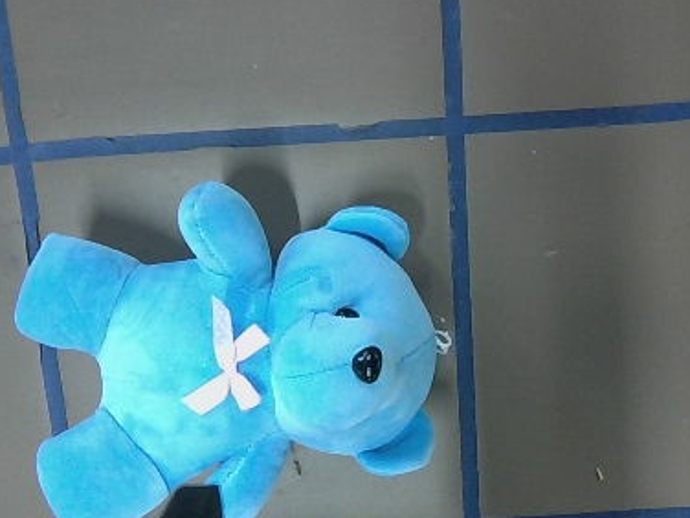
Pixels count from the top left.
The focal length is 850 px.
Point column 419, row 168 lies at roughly 46.3 cm from the camera.
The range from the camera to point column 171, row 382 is 41.7 cm.
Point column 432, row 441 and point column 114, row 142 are 23.6 cm apart.
